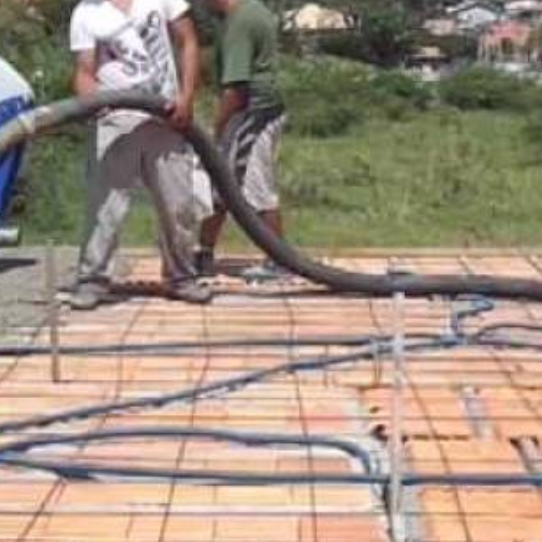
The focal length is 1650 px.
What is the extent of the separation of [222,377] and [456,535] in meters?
1.20

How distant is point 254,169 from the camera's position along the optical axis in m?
5.00

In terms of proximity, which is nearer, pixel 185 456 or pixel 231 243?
pixel 185 456

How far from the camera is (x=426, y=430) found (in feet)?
11.1

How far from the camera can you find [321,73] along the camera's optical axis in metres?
19.3

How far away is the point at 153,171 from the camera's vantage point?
4602 mm

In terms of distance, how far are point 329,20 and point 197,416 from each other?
23804 millimetres

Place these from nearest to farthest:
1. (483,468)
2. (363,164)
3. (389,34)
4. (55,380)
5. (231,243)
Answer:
(483,468)
(55,380)
(231,243)
(363,164)
(389,34)

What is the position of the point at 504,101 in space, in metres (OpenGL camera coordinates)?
(2.97, 2.17, -21.23)

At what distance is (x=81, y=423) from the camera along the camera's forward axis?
135 inches

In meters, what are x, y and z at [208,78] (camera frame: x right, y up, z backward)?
(-0.51, 1.58, -13.48)

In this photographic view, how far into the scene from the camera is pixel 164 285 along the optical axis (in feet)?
15.9

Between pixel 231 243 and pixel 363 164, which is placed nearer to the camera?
pixel 231 243

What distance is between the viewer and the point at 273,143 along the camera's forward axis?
16.5 feet

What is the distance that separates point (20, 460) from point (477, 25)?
96.6 feet

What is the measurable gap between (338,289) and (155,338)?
751mm

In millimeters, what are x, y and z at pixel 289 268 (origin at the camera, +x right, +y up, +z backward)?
(53, 8, -4738)

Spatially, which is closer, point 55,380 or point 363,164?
point 55,380

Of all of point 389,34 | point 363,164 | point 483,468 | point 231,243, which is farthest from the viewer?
point 389,34

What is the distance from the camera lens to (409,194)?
1088 cm

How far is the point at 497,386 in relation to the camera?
3.77 metres

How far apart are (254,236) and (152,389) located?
910 mm

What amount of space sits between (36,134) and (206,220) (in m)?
0.83
